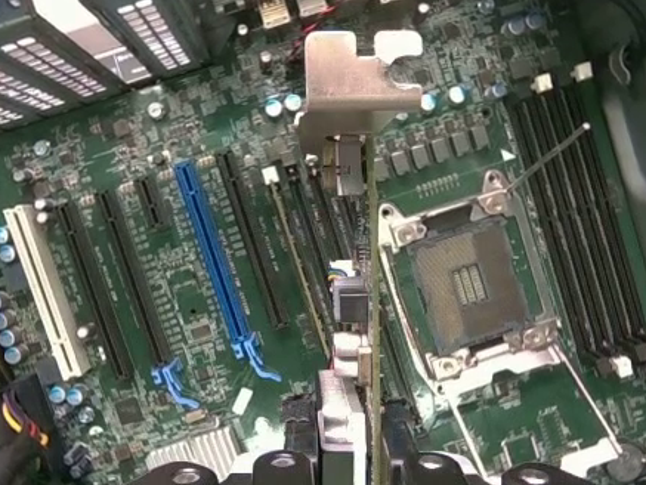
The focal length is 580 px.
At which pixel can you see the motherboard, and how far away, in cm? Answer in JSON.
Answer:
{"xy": [195, 311], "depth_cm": 28.8}

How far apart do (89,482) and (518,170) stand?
0.267m

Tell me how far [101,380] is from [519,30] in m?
0.271

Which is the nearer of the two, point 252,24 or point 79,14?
point 79,14

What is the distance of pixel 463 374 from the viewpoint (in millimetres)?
290

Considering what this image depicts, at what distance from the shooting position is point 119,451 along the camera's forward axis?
0.943ft

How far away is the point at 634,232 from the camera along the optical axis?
298 millimetres

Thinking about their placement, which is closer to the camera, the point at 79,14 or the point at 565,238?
the point at 79,14

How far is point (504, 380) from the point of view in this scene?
298mm

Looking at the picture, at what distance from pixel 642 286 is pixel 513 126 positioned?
0.106 meters

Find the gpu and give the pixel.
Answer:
[349, 178]

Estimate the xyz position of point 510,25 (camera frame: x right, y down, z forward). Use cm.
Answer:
(9.3, -10.7, 28.9)

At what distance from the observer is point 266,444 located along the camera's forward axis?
0.960 ft

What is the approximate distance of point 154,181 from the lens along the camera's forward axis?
0.283 m

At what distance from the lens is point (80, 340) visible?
28.1cm

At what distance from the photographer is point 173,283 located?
0.287 metres

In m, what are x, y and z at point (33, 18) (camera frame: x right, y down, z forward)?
(-0.089, -0.069, 0.176)

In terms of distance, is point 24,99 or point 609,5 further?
point 609,5

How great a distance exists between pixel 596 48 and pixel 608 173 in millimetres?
62
